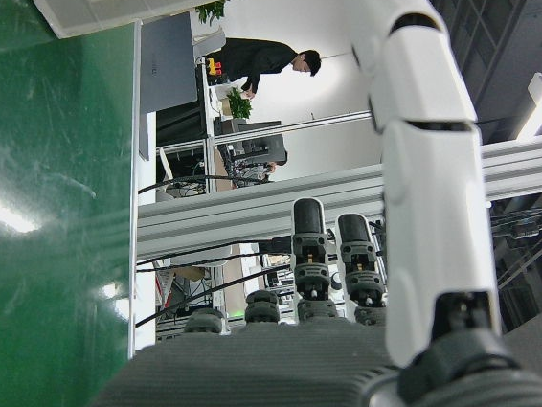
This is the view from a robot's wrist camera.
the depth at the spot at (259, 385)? About 10.0 cm
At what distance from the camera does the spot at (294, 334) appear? About 12.8 cm
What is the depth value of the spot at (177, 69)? About 115.7 cm
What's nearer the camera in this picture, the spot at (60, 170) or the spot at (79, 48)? The spot at (60, 170)
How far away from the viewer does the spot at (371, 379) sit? About 10.1 cm
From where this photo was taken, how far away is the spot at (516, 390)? About 8.2 cm
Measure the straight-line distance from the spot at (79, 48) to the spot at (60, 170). About 10.4 cm
